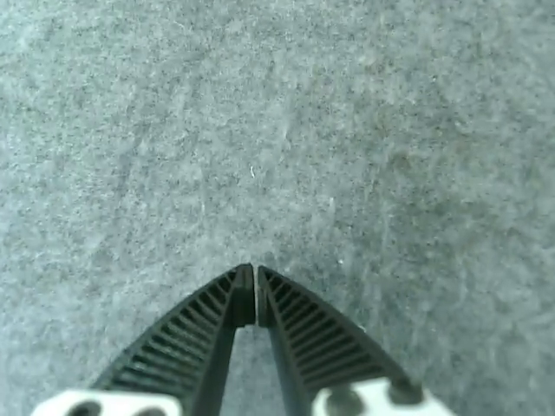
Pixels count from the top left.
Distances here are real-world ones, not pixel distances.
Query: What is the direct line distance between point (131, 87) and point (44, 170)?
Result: ~0.052 metres
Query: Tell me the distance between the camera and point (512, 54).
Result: ~0.186 metres
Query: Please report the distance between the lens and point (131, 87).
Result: ~0.179 metres
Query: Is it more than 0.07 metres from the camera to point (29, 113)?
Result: Yep
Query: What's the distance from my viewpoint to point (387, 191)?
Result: ~0.166 metres
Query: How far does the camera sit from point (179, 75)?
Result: ~0.181 metres
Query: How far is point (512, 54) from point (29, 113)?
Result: ~0.225 metres
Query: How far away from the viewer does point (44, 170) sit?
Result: ~0.167 metres
